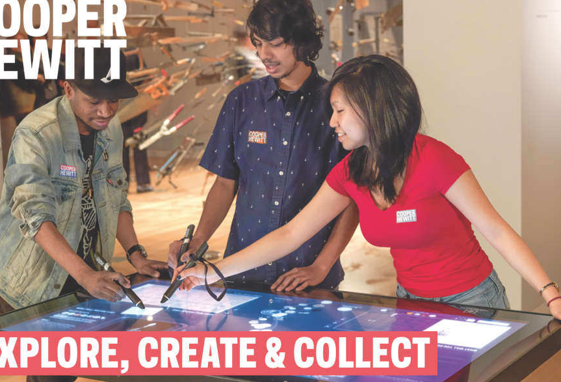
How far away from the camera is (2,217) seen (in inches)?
81.5

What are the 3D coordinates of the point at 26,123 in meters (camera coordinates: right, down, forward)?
(-0.75, -0.20, 2.02)

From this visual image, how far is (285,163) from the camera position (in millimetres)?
2151

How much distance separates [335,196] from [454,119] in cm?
227

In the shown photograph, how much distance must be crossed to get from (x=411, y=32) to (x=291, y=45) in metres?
2.22

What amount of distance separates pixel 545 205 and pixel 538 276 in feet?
8.82

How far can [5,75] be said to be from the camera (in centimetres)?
441

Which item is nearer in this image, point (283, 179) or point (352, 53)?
point (283, 179)

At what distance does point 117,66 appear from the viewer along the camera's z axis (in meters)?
2.06

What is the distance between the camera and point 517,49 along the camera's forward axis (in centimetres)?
376

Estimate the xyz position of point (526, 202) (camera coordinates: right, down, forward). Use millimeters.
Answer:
(1384, 66, 3918)

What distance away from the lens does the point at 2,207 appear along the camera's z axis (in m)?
2.09

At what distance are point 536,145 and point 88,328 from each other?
3.08 meters

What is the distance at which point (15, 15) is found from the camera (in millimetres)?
4688

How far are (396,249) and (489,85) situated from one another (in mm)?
2289

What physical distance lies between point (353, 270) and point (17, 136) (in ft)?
12.1

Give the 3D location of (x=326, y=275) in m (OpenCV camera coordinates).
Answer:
(0.14, 0.26, 2.13)

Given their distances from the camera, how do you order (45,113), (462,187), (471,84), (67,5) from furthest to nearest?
(67,5)
(471,84)
(45,113)
(462,187)

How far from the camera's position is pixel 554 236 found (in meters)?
4.32

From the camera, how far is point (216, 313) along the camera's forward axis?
177 cm

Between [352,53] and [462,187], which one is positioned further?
[352,53]

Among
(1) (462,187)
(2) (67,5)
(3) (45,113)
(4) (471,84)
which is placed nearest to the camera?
(1) (462,187)

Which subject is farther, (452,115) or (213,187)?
(452,115)
